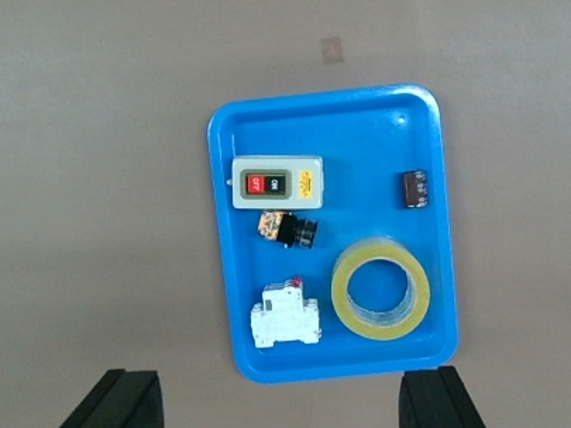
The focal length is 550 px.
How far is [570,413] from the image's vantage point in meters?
0.67

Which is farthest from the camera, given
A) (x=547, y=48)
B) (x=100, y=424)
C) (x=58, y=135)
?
(x=58, y=135)

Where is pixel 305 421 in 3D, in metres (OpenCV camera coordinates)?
(0.026, 0.259, 0.691)

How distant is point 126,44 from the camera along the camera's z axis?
643 mm

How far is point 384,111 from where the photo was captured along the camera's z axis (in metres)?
0.63

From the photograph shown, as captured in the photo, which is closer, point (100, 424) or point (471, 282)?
point (100, 424)

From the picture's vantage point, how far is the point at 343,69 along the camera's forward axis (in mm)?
630

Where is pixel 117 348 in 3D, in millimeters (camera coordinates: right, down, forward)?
(-207, 166, 694)

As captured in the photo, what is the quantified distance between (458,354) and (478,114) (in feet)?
0.96

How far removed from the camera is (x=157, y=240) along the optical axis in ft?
2.21

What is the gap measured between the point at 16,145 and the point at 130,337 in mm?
270

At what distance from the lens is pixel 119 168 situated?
2.177ft

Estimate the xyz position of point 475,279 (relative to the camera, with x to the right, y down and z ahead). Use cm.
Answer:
(23.1, 7.9, 65.3)

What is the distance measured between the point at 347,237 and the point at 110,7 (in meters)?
0.39

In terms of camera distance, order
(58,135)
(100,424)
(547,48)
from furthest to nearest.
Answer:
(58,135) → (547,48) → (100,424)

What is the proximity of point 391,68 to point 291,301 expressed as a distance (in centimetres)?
29.6

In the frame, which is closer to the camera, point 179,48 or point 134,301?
point 179,48

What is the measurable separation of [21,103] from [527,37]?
602mm

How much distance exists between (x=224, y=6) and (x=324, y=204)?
260 millimetres

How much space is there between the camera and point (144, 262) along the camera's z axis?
2.222 ft

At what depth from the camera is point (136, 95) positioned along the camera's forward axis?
0.65m

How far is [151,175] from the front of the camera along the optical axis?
66.2 centimetres

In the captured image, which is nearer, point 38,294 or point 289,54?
point 289,54
